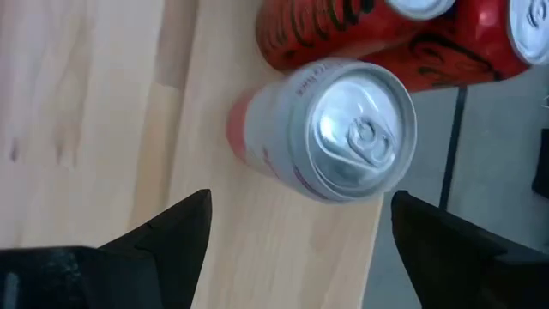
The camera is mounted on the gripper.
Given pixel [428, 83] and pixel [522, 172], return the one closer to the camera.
Pixel [428, 83].
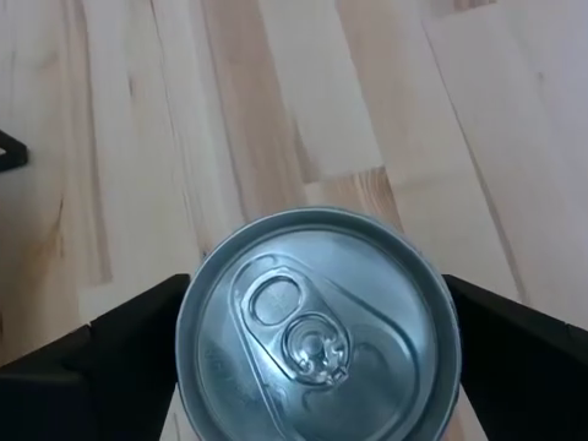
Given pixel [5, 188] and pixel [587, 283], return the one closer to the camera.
Pixel [587, 283].
